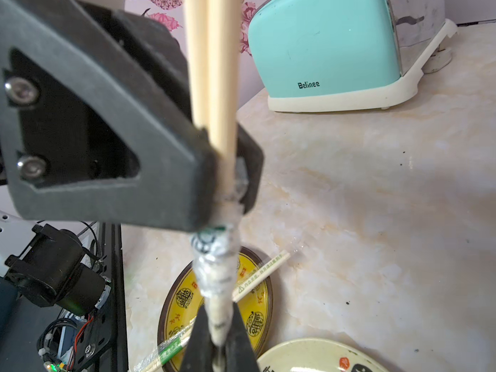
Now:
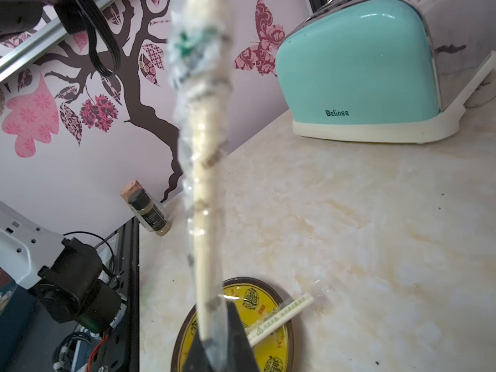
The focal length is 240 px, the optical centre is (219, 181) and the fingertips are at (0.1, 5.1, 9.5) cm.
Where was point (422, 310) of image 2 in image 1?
[385, 253]
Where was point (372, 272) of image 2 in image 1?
[342, 226]
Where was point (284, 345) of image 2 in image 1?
[264, 299]
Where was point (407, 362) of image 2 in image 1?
[373, 298]
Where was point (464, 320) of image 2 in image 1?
[421, 257]
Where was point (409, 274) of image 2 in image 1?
[375, 224]
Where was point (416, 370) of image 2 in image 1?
[380, 304]
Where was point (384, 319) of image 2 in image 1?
[353, 265]
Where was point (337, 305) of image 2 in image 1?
[312, 259]
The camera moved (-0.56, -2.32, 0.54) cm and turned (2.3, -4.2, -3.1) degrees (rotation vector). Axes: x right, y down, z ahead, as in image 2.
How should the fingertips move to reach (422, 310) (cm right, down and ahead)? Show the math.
In image 1: (385, 253)
Lens distortion: small, but non-square pixels can throw off triangulation
Depth by eye ≈ 21.2 cm
Right of the camera ≈ 18.0 cm
Down from the camera ≈ 10.7 cm
From the fingertips = (right, down, depth) − fingertips = (18.0, 10.7, 21.2) − (0.1, 5.1, 9.5) = (17.9, 5.6, 11.7) cm
Would closing now pinch that exact spot? no
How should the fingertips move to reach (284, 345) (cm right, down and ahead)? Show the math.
In image 1: (264, 299)
Lens distortion: small, but non-square pixels can throw off triangulation
Depth by eye ≈ 24.3 cm
Right of the camera ≈ 6.6 cm
Down from the camera ≈ 15.5 cm
From the fingertips = (right, down, depth) − fingertips = (6.6, 15.5, 24.3) − (0.1, 5.1, 9.5) = (6.5, 10.4, 14.8) cm
Would closing now pinch that exact spot? no
